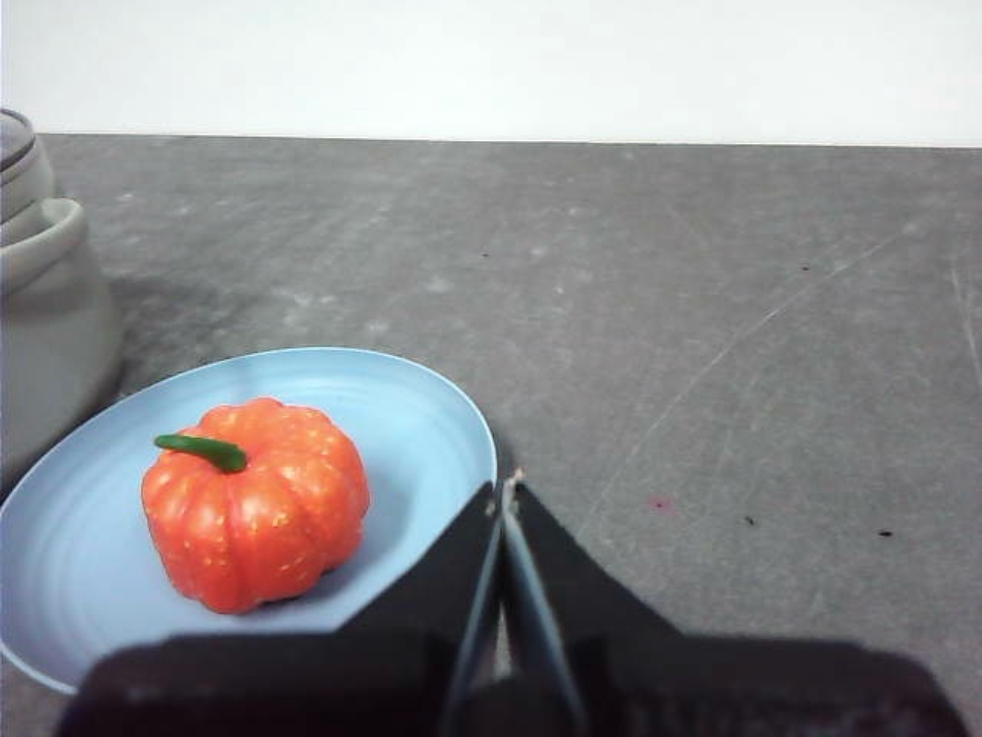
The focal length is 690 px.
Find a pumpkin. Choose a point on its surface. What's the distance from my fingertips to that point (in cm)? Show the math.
Where the fingertips would meet: pixel (502, 499), depth ≈ 13.4 cm
Pumpkin: pixel (252, 504), depth ≈ 23.5 cm
Ahead = object depth - fingertip depth = 23.5 - 13.4 = 10.1 cm
Right of the fingertips ≈ -8.5 cm
Down from the fingertips ≈ 2.1 cm
Total distance = sqrt(ahead^2 + right^2 + down^2) = sqrt(10.1^2 + (-8.5)^2 + 2.1^2) = 13.4 cm
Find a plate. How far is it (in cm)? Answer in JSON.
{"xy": [416, 423], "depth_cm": 34.1}
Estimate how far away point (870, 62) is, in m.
0.64
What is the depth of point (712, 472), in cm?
31.4
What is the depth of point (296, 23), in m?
0.72
